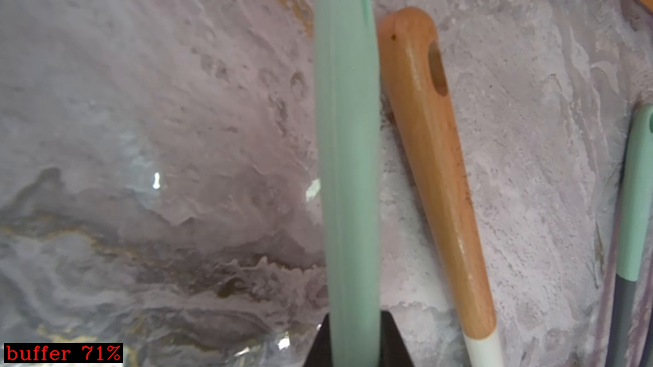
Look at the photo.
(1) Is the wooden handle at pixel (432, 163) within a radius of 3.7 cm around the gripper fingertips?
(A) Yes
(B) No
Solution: B
